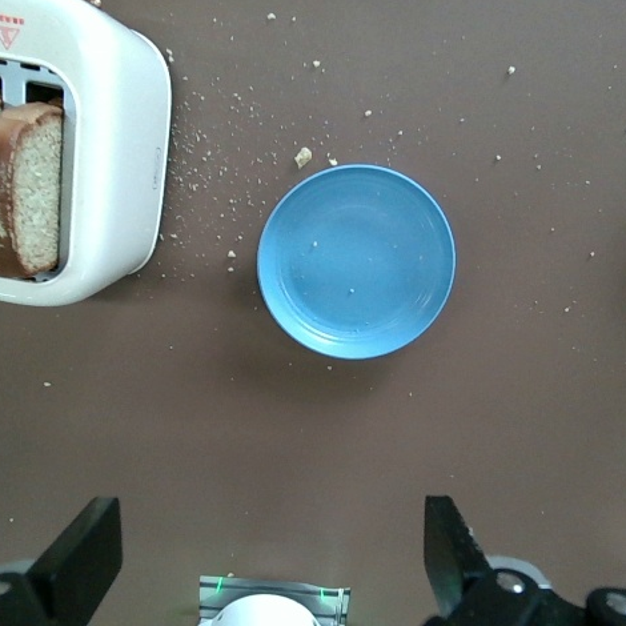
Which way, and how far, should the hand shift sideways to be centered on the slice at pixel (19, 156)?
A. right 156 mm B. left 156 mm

B. left 156 mm

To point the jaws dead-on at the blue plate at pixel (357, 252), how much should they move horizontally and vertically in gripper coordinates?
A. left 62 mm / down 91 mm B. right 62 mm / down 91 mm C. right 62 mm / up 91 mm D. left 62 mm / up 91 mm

C. right 62 mm / up 91 mm

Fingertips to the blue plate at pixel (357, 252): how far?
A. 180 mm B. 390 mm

B. 390 mm

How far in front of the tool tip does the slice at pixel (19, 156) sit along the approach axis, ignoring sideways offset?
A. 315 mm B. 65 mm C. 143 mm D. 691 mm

C. 143 mm

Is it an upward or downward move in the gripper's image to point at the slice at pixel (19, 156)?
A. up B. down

A. up

